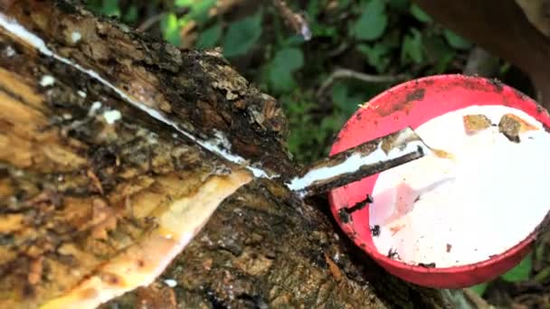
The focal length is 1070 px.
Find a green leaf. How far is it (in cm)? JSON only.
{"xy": [242, 35], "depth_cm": 110.0}
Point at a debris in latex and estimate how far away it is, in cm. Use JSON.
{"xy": [514, 126], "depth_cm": 64.2}
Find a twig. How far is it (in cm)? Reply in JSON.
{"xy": [357, 77], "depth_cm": 107.8}
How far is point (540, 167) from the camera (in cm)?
63.1
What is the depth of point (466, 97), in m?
0.680
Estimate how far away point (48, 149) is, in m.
0.543
